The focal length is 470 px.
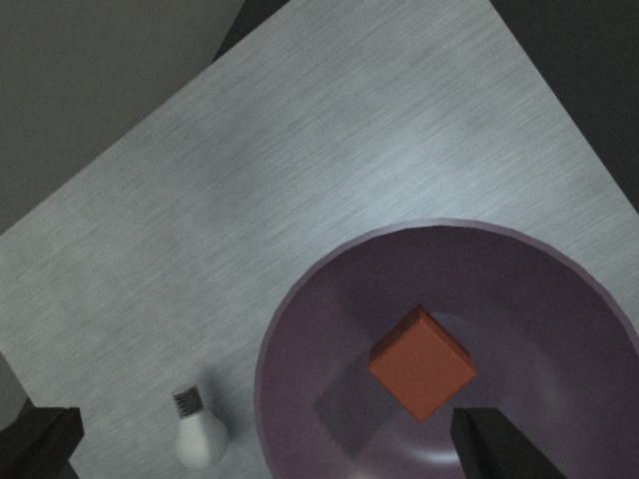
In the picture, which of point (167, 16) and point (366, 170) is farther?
point (167, 16)

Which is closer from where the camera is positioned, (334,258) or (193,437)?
(334,258)

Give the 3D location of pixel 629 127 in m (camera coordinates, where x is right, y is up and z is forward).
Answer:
(0.139, 0.050, 0.213)

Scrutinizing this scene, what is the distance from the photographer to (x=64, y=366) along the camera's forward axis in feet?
0.916

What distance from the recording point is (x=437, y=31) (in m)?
0.224

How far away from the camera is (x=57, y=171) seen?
988mm

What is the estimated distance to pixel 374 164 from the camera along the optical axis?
0.235 m

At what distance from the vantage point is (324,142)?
0.784ft

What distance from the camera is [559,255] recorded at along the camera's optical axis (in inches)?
7.08

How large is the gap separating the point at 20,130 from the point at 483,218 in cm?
106.9

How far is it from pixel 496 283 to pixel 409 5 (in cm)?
13.7

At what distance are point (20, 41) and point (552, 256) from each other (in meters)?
1.146

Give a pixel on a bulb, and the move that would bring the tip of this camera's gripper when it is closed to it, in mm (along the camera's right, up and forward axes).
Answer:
[198,430], offset (-50, -58, 138)

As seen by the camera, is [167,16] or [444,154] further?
[167,16]

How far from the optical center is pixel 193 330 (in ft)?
0.857

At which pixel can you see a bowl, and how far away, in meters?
(494,309), 0.224 meters

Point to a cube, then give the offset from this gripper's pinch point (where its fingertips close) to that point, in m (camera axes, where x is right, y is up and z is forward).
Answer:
(420, 363), offset (0.054, -0.013, 0.098)

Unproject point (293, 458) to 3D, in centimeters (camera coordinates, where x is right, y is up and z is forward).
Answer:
(-1.2, -10.1, 21.9)

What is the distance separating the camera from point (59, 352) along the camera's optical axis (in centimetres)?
27.9

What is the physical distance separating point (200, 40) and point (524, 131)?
32.54 inches
